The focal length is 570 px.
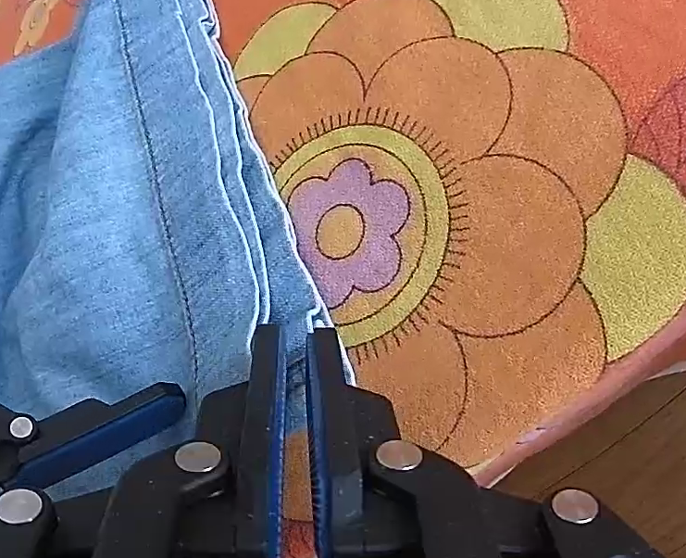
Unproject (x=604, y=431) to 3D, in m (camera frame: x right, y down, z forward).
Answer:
(0.214, 0.129, 0.424)

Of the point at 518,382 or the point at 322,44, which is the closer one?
the point at 518,382

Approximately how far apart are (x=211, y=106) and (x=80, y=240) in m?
0.07

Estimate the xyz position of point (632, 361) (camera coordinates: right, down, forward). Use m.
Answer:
(0.062, 0.019, 0.111)

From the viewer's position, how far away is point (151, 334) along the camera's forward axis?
0.17m

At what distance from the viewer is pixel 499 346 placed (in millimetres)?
124

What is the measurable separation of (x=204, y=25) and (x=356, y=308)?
0.422 ft

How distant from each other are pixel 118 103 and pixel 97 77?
0.061 ft

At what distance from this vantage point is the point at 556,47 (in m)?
0.13

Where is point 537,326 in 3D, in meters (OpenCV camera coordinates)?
(0.042, 0.011, 0.120)

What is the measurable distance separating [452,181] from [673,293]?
60mm

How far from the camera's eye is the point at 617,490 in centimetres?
40.8

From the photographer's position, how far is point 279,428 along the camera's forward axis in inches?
4.03

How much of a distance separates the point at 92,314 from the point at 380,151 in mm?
110

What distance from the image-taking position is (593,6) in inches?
4.84

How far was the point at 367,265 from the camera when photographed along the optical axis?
14.8 cm

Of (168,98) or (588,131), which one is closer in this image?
(588,131)

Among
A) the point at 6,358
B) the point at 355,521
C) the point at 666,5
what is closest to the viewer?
the point at 355,521

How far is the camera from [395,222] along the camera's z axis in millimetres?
145

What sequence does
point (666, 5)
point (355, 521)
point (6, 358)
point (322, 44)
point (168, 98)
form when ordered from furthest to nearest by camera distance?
point (6, 358)
point (168, 98)
point (322, 44)
point (666, 5)
point (355, 521)

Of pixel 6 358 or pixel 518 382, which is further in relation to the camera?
pixel 6 358

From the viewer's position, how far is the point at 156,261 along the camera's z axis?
179 millimetres

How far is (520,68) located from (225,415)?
0.349 ft
